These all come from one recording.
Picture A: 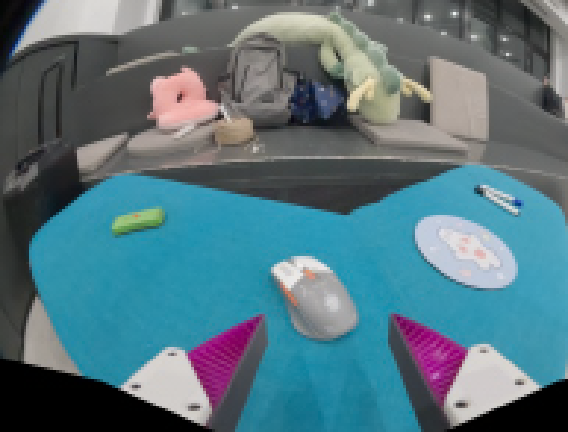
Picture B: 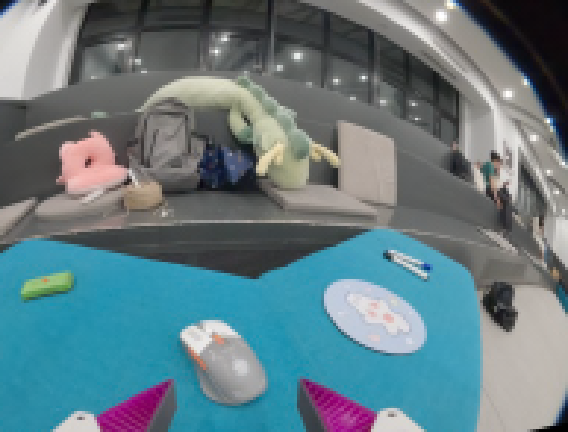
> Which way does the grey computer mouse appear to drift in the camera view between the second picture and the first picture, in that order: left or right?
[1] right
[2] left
1
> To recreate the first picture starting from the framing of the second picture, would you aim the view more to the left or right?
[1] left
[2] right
1
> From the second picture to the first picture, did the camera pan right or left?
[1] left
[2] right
1
